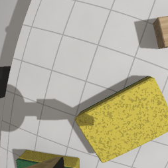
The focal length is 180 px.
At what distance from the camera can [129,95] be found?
0.707ft

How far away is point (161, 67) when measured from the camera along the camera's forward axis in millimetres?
235

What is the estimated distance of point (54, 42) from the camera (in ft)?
0.854

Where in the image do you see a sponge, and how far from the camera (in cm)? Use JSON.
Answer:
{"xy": [126, 119], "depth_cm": 21.9}

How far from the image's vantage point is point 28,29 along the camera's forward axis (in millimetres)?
266

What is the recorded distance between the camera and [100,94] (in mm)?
255

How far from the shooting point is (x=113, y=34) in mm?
243

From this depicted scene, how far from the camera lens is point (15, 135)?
0.954 feet

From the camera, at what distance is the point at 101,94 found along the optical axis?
0.255 meters
